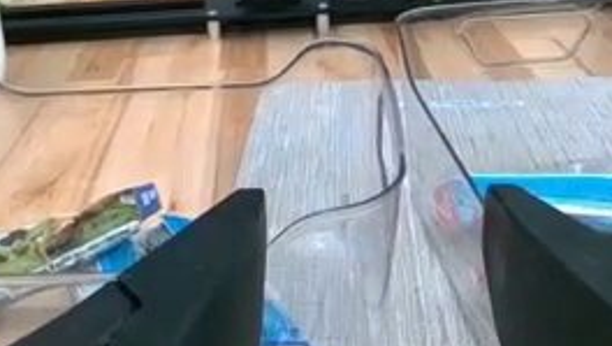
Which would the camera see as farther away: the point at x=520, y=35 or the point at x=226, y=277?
point at x=520, y=35

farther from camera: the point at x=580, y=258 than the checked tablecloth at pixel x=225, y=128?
can't see any checked tablecloth

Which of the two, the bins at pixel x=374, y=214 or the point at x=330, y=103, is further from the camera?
point at x=330, y=103

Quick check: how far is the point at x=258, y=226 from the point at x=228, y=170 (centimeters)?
40.6

